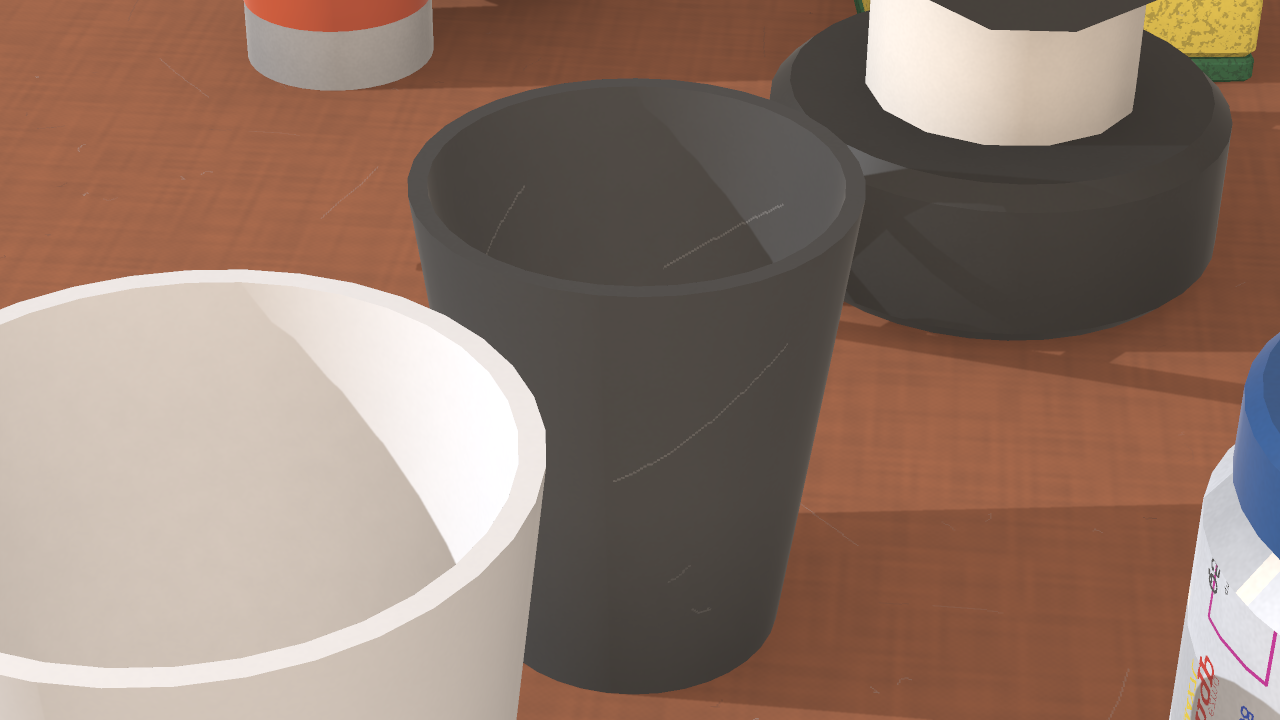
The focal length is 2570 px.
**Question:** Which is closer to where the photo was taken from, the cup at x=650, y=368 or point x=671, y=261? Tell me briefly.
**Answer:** The cup at x=650, y=368, I think.

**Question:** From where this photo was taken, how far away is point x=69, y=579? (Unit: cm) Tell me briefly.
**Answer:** About 31.7 cm.

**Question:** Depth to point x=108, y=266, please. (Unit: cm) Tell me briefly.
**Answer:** I'd say 52.9 cm.

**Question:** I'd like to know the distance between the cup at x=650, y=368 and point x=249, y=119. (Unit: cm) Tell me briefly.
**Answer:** Estimated: 23.9 cm.

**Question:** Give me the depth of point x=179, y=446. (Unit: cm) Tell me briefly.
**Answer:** Close to 31.6 cm.

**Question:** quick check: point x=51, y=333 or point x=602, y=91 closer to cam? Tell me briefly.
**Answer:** The nearer one is point x=51, y=333.

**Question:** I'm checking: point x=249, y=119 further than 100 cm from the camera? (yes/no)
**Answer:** no

